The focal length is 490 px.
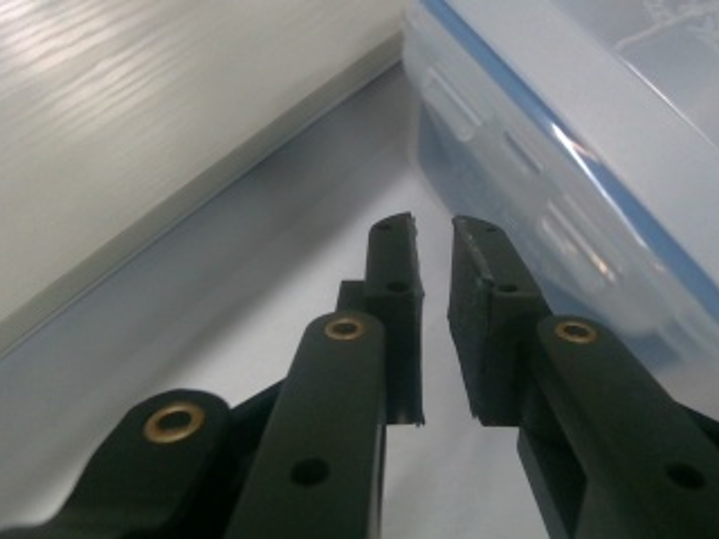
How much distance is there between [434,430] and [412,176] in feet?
0.280

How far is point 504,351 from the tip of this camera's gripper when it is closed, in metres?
0.031

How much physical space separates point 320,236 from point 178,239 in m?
0.045

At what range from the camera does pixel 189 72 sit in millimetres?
172

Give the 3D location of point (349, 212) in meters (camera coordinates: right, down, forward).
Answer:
(-0.003, -0.019, 0.164)

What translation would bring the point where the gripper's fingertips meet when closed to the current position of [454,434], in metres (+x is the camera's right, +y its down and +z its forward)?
(0.007, 0.043, 0.022)

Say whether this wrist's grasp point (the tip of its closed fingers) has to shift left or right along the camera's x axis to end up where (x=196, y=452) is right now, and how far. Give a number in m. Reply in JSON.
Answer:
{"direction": "left", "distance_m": 0.039}

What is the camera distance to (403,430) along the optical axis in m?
0.133

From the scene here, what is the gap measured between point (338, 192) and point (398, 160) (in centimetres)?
2.5

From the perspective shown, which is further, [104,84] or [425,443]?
[104,84]

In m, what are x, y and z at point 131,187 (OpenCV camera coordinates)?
(-0.068, -0.025, 0.152)

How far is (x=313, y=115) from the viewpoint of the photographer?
6.93 inches

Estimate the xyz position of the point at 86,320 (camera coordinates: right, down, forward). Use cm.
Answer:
(-8.0, 1.5, 14.9)

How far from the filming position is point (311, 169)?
0.563ft

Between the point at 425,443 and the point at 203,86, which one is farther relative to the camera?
the point at 203,86

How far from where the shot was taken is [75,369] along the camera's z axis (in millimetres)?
143

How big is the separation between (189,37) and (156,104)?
0.033m

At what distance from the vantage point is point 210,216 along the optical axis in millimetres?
164

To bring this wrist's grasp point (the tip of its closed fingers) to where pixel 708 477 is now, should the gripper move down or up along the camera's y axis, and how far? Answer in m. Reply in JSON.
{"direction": "down", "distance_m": 0.020}

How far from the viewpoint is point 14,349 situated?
0.473ft

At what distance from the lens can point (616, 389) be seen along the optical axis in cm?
6.2

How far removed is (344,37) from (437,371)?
124mm

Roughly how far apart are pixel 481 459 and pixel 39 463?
0.379ft

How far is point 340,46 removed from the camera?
17.7cm
